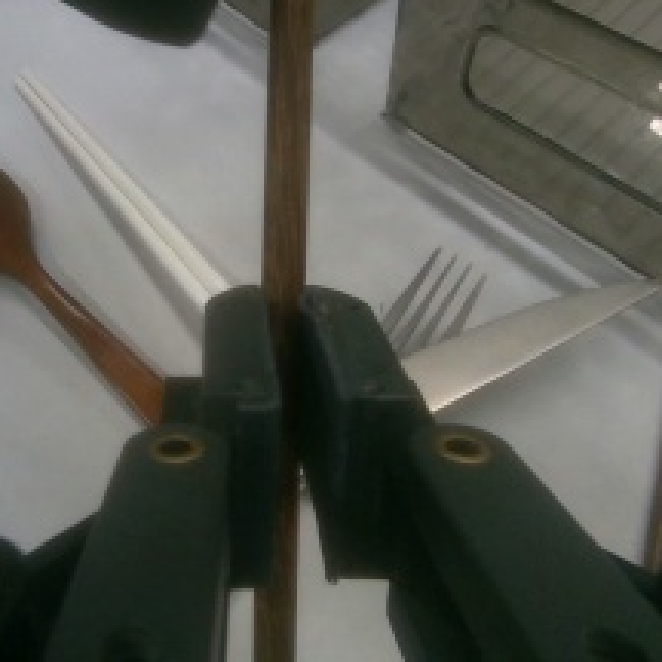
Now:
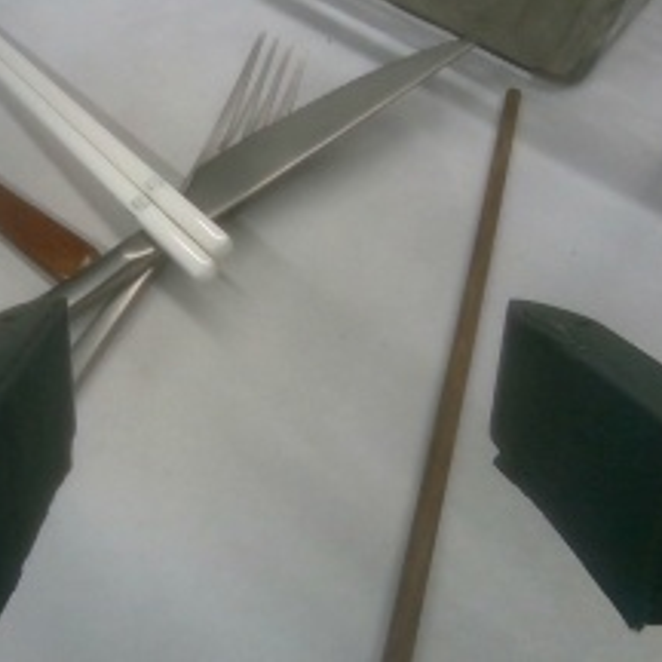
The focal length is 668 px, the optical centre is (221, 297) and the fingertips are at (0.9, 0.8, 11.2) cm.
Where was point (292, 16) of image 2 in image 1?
[449, 217]
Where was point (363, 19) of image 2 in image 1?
[523, 231]
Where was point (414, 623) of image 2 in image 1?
out of view
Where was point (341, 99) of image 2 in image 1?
[520, 328]
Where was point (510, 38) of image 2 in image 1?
out of view
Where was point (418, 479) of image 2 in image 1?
out of view
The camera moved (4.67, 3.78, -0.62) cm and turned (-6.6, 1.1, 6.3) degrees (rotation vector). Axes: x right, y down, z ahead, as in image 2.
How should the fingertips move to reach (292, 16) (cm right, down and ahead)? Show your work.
In image 1: (449, 217)
Lens distortion: small
Without the rotation = (449, 217) rotated by (6.6, -1.1, -6.3) degrees = (425, 114)
Parallax in x = 425 - 292 = 133 px
Pixels from centre = 425 - 221 = 204 px
Depth = (focal length * move right - pixels from centre * move ahead) / parallax = (668 * 4.67 - 204 * (-0.62)) / 133 = (3119.56 - (-126.48)) / 133 = 3246.04 / 133 = 24.4 cm
Right of the camera = (x - centre x) * depth / focal length = (292 - 221) * 24.4 / 668 = 2.6 cm
Down from the camera = (y - centre y) * depth / focal length = (16 - 297) * 24.4 / 668 = -10.3 cm
Offset = (right, down, depth) - fingertips = (2.6, -10.3, 24.4) - (0.9, 0.8, 11.2) = (1.7, -11.1, 13.2) cm
Between the fingers? no
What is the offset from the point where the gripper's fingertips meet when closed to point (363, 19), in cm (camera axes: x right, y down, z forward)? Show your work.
In image 1: (523, 231)
Lens distortion: small
Without the rotation = (523, 231) rotated by (6.6, -1.1, -6.3) degrees = (500, 120)
Parallax in x = 500 - 363 = 137 px
Pixels from centre = 500 - 221 = 279 px
Depth = (focal length * move right - pixels from centre * move ahead) / parallax = (668 * 4.67 - 279 * (-0.62)) / 137 = (3119.56 - (-172.98)) / 137 = 3292.54 / 137 = 24.0 cm
Right of the camera = (x - centre x) * depth / focal length = (363 - 221) * 24.0 / 668 = 5.1 cm
Down from the camera = (y - centre y) * depth / focal length = (19 - 297) * 24.0 / 668 = -10.0 cm
Offset = (right, down, depth) - fingertips = (5.1, -10.0, 24.0) - (0.9, 0.8, 11.2) = (4.2, -10.8, 12.8) cm
Between the fingers? no
